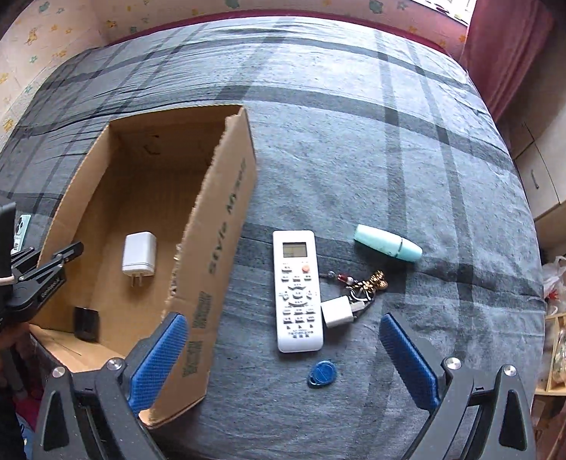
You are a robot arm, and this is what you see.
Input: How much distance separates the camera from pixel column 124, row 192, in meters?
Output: ~0.309 meters.
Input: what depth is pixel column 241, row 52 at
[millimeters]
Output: ~485 millimeters.
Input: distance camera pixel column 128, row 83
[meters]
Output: ~0.477 meters.
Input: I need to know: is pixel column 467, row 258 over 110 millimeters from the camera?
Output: Yes.
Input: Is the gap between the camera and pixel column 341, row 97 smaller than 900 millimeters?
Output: Yes.
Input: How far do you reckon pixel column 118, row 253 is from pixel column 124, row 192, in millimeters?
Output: ~100 millimeters.
